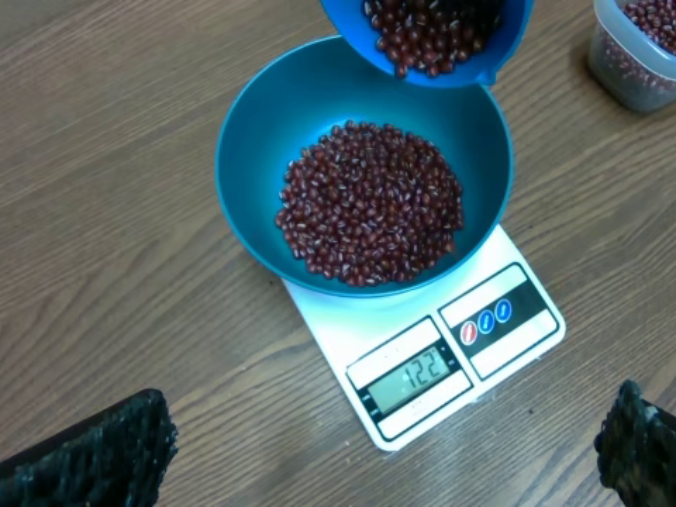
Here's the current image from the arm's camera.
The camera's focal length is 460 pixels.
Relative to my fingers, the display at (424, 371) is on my right.
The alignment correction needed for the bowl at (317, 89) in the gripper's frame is 5.3 centimeters to the left and 3.7 centimeters up.
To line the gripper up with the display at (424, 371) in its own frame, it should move 1.9 centimeters to the right and 13.2 centimeters down.
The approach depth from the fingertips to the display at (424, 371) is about 17.0 centimeters.
